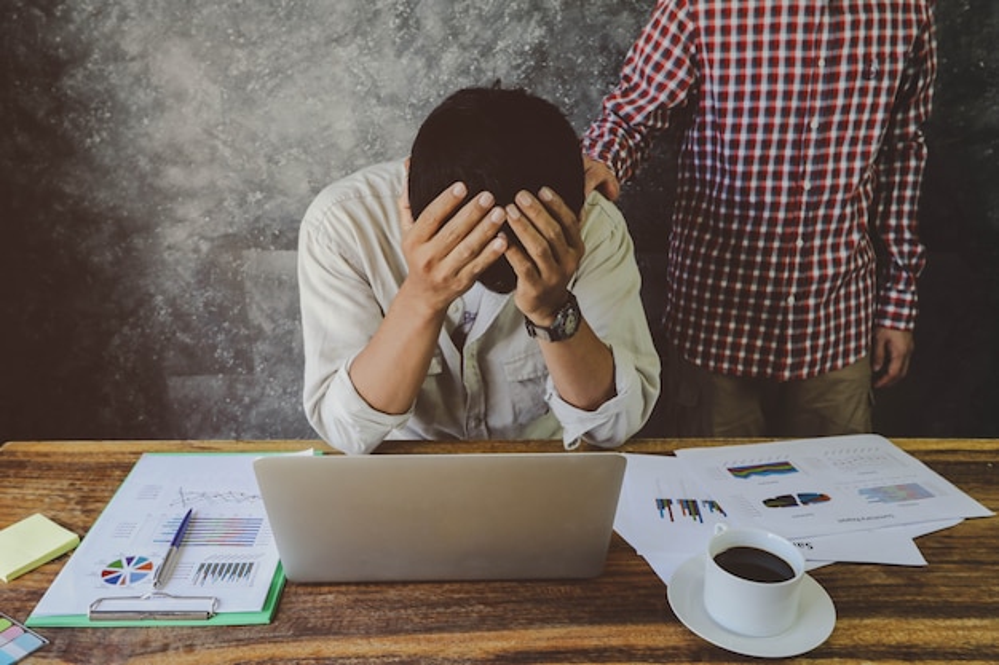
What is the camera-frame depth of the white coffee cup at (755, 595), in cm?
82.0
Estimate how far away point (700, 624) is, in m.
0.841
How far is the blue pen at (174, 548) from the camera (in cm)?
94.0
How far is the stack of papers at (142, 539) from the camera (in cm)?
95.1
